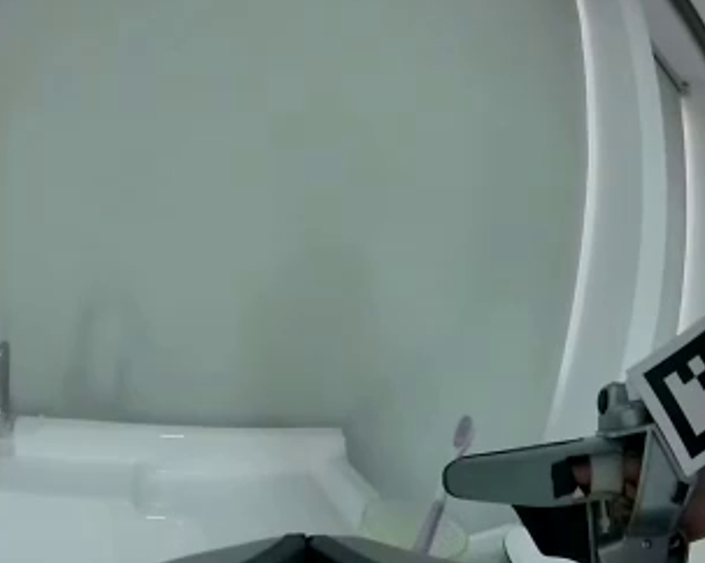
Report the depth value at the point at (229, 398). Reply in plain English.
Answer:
539 mm or so.
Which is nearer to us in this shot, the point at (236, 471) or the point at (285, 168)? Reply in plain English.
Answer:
The point at (236, 471) is nearer.
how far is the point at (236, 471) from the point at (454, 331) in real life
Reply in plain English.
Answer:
Just about 548 mm.
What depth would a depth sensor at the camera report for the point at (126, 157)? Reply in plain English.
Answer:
It's 497 mm away.
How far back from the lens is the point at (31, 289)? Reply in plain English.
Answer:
414 mm or so.
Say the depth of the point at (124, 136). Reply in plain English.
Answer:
Maybe 497 mm.
